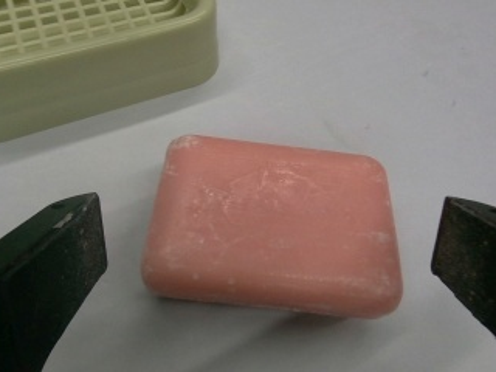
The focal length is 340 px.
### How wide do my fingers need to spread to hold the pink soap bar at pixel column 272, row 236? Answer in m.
~0.050m

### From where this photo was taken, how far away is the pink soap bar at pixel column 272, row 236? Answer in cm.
~9.6cm

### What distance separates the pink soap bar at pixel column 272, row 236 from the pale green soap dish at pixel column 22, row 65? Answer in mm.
~107mm

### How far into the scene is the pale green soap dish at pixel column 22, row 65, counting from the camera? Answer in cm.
~12.0cm

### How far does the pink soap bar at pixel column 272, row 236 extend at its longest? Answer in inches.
~2.8in

